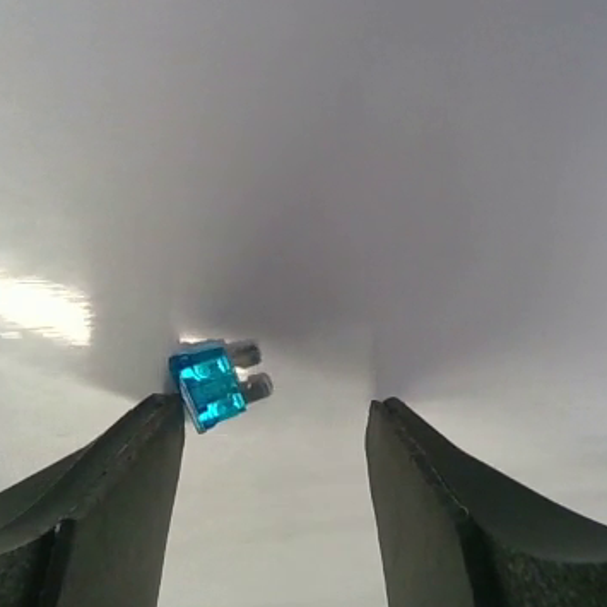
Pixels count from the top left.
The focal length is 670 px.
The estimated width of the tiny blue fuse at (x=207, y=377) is 2 cm.
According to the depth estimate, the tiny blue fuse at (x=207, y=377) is 14 cm from the camera.
